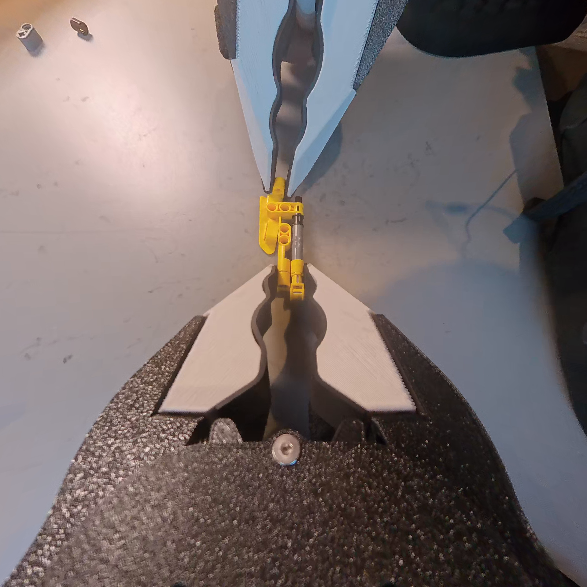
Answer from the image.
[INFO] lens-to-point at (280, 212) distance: 152 millimeters
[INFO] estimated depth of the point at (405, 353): 80 millimeters
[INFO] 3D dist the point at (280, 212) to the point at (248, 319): 85 millimeters
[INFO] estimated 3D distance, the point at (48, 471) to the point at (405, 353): 177 millimeters
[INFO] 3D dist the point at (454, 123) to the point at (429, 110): 22 millimeters
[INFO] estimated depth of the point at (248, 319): 94 millimeters
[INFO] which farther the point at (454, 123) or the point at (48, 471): The point at (454, 123)
